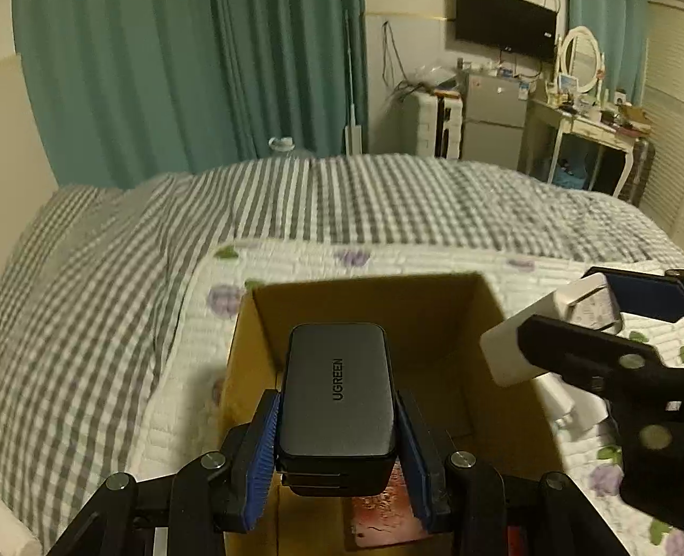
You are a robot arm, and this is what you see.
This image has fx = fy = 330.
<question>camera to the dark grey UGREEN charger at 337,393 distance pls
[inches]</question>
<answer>Its depth is about 4.3 in.</answer>
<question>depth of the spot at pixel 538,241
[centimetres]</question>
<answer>Estimated at 41.4 cm.</answer>
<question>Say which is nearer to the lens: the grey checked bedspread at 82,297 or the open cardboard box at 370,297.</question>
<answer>The nearer one is the open cardboard box.</answer>
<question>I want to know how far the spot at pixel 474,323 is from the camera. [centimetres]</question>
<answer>Roughly 24.8 cm from the viewpoint.</answer>
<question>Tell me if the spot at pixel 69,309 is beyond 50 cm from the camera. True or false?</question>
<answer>false</answer>
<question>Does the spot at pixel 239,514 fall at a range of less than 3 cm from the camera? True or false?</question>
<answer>false</answer>
